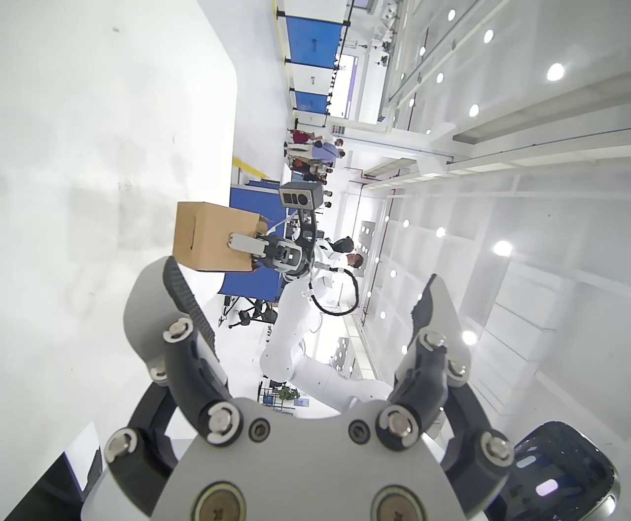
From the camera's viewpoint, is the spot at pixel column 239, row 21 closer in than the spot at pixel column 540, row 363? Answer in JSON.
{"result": true}
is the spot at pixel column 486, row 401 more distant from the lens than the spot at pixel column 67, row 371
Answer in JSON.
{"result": true}
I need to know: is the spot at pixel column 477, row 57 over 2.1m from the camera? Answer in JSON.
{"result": true}
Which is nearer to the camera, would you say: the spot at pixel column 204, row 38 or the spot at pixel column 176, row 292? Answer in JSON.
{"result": "spot at pixel column 176, row 292"}
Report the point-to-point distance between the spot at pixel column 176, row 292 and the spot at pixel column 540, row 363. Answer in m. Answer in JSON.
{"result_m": 5.98}
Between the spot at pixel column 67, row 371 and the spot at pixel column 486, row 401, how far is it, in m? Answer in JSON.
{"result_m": 6.11}
